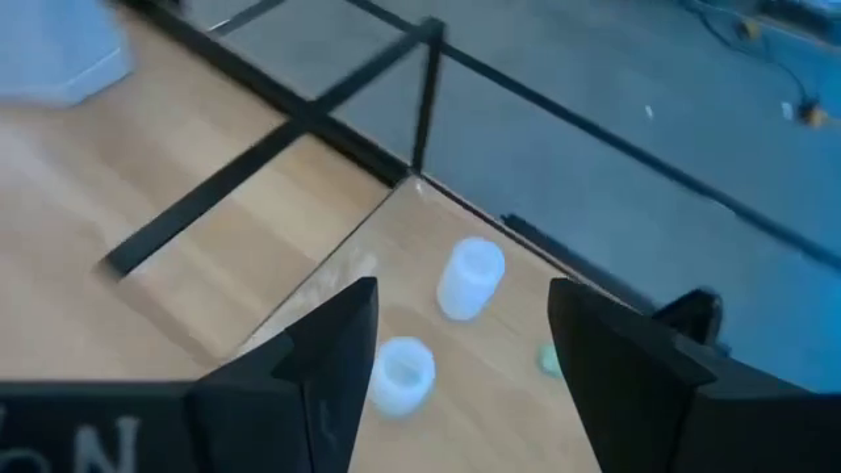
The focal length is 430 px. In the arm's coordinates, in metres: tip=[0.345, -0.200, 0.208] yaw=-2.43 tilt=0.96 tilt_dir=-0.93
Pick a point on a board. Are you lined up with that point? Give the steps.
Board: pixel (493, 381)
Going straight down, the gripper lands at: (408, 430)
Gap right in the picture ≈ 0.054 m
Gap up in the picture ≈ 0.030 m
Picture right, in the arm's axes = (cos(yaw), sin(yaw)) = (cos(-2.43), sin(-2.43)) = (-0.757, -0.653)
Picture up, in the arm's axes = (-sin(yaw), cos(yaw)) = (0.653, -0.757)
Move = gap right · picture right + gap up · picture up = 0.054 · (-0.757, -0.653) + 0.030 · (0.653, -0.757) = (-0.021, -0.058) m
Goal = tip + move = (0.345, -0.200) + (-0.021, -0.058) = (0.324, -0.258) m
Length of the move = √((-0.021)² + (-0.058)²) = 0.062 m
Lined up (within 0.02 m)? 0.062 ≥ 0.02, so no
